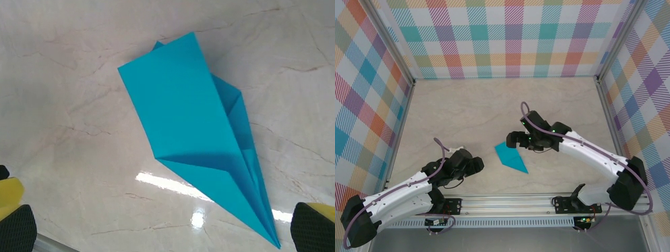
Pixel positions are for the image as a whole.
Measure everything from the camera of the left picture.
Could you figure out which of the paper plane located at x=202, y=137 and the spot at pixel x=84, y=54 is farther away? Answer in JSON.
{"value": "spot at pixel x=84, y=54"}
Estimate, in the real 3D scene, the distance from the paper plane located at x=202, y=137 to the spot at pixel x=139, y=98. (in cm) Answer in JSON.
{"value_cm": 7}
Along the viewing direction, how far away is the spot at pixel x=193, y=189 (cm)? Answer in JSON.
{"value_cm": 25}
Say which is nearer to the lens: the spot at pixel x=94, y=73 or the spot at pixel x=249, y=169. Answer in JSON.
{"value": "spot at pixel x=249, y=169"}
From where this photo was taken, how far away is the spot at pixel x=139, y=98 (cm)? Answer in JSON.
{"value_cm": 25}
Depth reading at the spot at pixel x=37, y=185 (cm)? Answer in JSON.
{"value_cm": 34}
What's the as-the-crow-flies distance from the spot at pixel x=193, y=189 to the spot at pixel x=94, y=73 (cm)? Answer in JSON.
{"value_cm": 16}
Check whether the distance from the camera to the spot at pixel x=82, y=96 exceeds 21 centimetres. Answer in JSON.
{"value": true}
